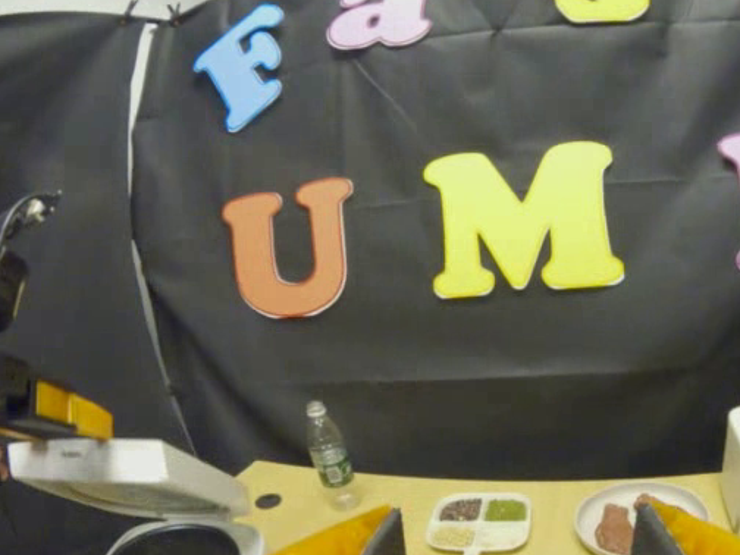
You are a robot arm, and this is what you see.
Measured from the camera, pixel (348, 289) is 0.969 m away.
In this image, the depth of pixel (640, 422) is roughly 0.725 m.
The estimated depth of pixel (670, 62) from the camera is 0.696 m.
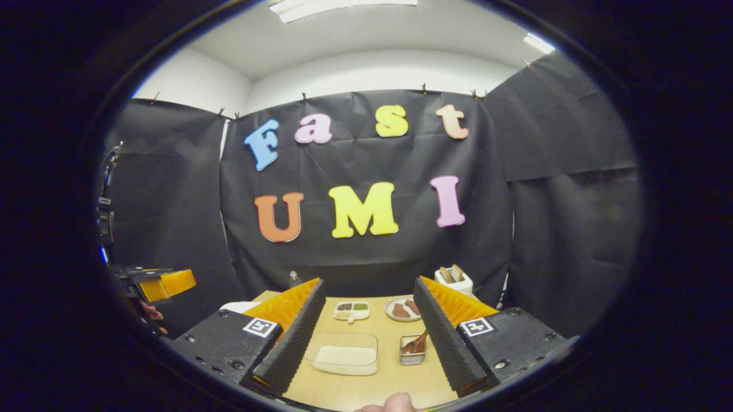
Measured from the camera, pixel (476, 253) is 0.926 m away.
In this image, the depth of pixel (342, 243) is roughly 0.983 m.
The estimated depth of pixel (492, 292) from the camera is 0.892 m.
